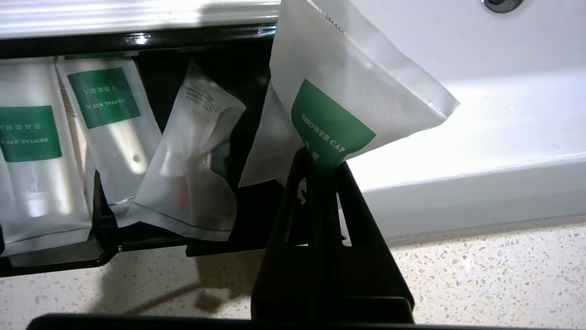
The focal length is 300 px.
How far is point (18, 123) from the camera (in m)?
0.153
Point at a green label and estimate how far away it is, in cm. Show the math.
Pixel: (29, 136)
Edge pixels: (29, 106), (31, 160)
Apparent span = √((31 − 29)² + (160 − 106)²) = 54 px
Real span ≈ 2.9 cm
Distance = focal length × real span / apparent span = 300 × 2.9 / 54 = 16.1 cm
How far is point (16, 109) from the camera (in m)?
0.152
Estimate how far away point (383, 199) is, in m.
0.325
